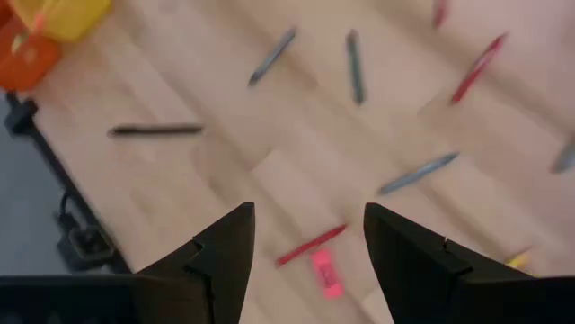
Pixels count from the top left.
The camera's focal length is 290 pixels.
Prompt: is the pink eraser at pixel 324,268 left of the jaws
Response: no

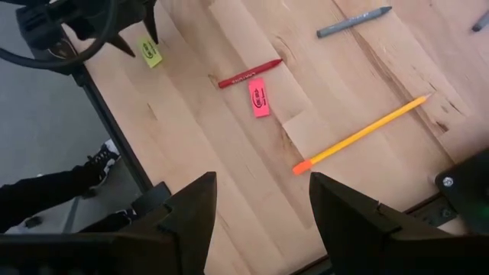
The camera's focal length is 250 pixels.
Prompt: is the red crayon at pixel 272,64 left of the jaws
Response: no

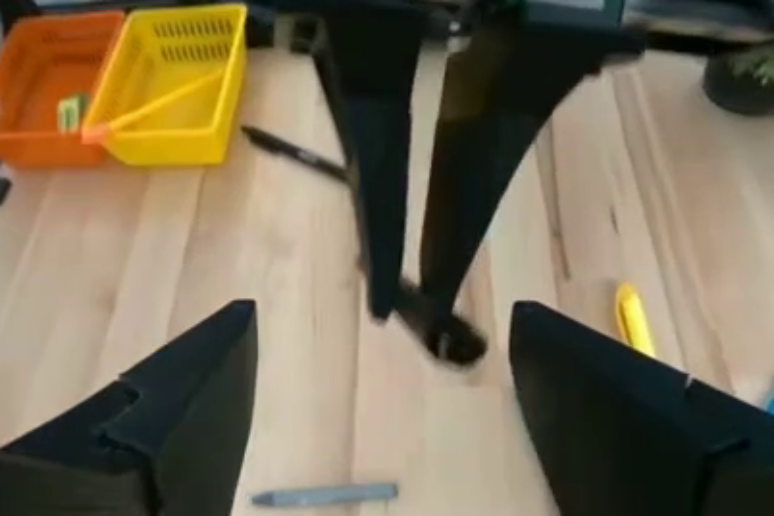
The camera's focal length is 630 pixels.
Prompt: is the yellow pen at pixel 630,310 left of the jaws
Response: no

